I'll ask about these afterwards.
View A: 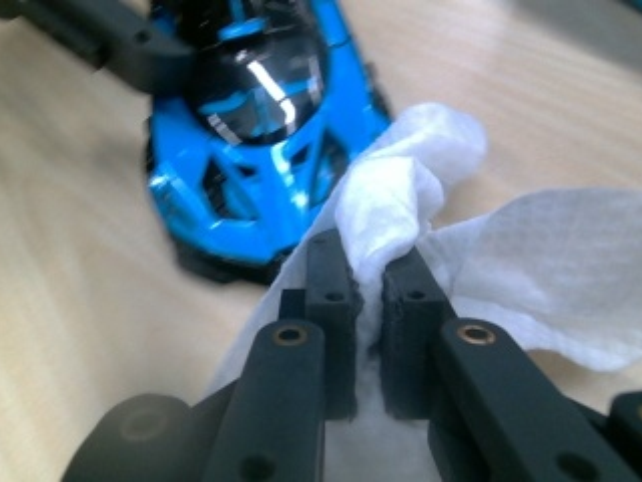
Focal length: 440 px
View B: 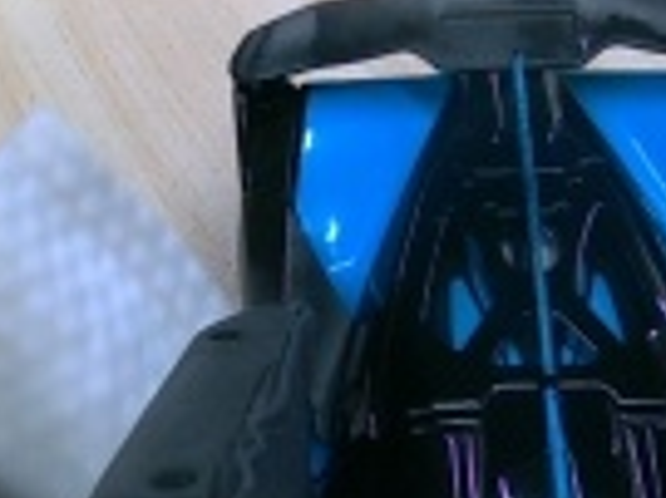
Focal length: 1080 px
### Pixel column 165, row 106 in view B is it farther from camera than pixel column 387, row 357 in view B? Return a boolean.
true

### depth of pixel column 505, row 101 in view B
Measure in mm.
118

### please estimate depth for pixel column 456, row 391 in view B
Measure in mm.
90

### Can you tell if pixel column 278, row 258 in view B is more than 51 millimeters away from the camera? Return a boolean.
true

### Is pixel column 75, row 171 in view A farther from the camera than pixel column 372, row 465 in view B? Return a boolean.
true

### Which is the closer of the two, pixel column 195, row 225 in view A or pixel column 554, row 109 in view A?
pixel column 195, row 225 in view A

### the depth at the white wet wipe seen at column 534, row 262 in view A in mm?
89

